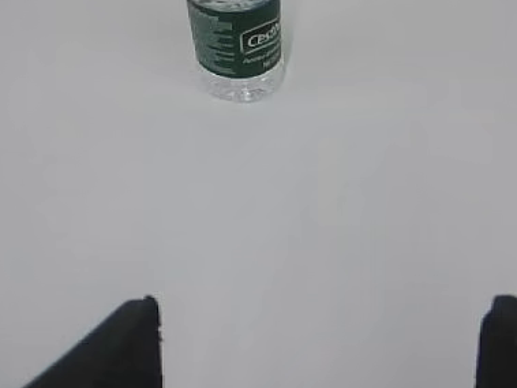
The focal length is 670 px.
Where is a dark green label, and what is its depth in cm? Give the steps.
Position in the image: (238, 45)
Edge pixels: (194, 39), (280, 36)
Apparent size = sqrt((280 - 194)**2 + (39 - 36)**2) = 86 px
True size ~ 5.5 cm
Distance from the camera = focal length * true size / apparent size = 670 * 5.5 / 86 = 42.8 cm
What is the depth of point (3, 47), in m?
0.491
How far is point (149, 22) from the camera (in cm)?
51.3
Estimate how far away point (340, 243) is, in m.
0.392
